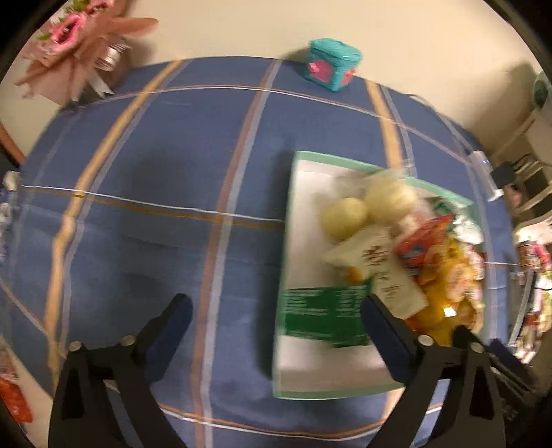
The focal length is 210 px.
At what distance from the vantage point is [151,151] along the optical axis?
0.739ft

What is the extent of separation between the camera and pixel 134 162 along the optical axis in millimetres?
218

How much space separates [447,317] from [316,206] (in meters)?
0.178

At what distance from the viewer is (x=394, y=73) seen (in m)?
0.305

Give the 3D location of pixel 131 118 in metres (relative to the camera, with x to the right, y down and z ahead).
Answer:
(-0.232, -0.192, 0.246)

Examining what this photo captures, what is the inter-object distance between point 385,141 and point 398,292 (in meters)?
0.232

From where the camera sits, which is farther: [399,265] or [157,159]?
[157,159]

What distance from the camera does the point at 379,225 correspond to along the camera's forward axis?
18.4 cm

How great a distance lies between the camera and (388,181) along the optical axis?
0.183 meters

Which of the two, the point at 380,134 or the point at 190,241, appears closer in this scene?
the point at 190,241

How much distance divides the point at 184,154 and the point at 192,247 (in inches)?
4.69

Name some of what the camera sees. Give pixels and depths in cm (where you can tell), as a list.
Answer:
- green packet (324, 313): 14.2 cm
- pink flower bouquet (72, 45)
- teal toy box (333, 64): 24.8 cm

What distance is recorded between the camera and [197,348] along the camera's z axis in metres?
0.162

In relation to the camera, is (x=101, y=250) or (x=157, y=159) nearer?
(x=101, y=250)

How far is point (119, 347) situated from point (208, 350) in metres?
0.121

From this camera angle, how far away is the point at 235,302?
18.0 centimetres

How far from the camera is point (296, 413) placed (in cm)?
14.7

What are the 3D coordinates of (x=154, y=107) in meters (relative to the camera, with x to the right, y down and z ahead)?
(-0.196, -0.210, 0.255)
